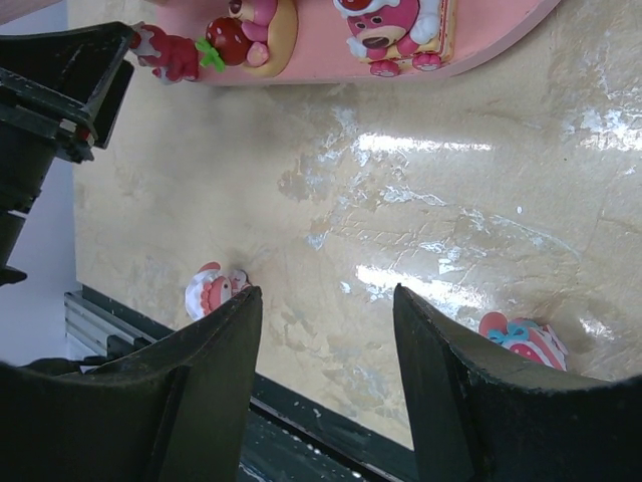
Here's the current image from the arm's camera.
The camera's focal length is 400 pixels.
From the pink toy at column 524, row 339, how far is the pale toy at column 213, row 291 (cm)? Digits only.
25.2

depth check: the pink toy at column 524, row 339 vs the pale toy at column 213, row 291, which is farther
pale toy

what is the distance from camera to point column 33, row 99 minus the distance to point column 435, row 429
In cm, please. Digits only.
16.5

